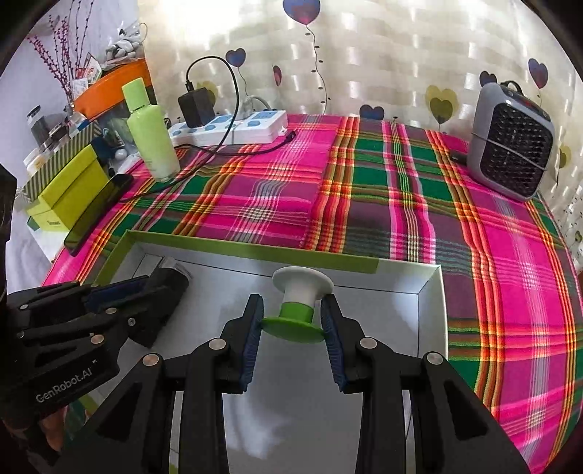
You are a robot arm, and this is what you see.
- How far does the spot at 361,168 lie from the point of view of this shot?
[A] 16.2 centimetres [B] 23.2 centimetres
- B
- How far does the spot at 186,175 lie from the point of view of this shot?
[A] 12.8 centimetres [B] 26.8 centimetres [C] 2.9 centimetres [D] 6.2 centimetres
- B
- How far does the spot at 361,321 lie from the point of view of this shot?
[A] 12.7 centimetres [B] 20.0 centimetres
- A
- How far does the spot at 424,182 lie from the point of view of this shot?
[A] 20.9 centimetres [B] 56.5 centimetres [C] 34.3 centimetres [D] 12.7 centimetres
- A
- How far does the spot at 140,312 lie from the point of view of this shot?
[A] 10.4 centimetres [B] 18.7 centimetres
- A
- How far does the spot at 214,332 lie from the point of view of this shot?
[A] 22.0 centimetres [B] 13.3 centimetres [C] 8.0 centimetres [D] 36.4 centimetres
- B
